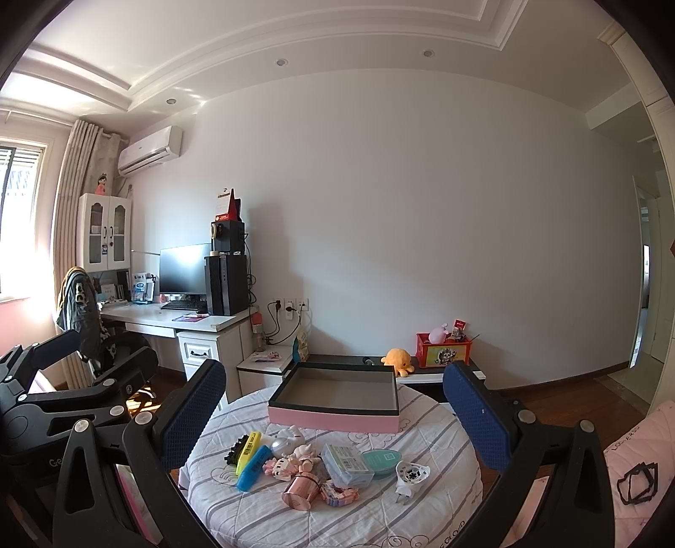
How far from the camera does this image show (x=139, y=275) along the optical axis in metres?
1.940

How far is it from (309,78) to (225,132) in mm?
810

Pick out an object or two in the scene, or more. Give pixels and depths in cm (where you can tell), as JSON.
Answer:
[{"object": "pink box", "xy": [333, 417], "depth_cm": 48.9}, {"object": "striped round table", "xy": [430, 506]}, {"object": "toys", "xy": [304, 464], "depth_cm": 34.1}]

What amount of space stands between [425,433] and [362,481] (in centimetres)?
20.3

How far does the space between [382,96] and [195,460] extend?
219.3 cm

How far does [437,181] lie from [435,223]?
0.302 meters

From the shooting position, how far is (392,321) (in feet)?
5.479

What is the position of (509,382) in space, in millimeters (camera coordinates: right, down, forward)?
(1365, 721, 1583)

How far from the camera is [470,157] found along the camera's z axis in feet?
4.874

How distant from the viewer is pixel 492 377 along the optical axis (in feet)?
5.254

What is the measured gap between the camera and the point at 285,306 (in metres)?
1.761

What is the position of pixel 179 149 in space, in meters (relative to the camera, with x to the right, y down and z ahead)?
(-1.366, -1.237, 1.771)

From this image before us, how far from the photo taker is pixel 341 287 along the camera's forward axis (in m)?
1.698

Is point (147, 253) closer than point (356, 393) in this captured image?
No

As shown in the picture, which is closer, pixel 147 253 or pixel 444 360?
pixel 444 360

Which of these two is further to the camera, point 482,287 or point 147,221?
point 147,221

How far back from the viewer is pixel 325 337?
1745 millimetres

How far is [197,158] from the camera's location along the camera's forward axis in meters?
1.773
